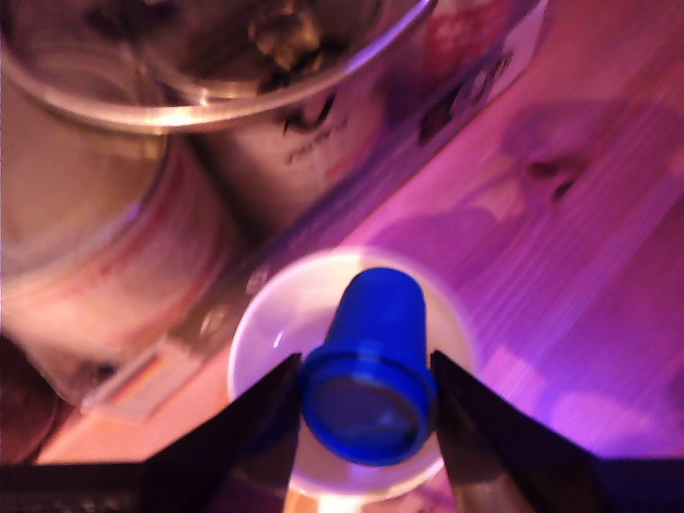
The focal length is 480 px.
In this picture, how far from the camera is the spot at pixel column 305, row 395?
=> 11.1 cm
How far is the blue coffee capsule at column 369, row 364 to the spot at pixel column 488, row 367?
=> 15.1 cm
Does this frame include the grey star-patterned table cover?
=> no
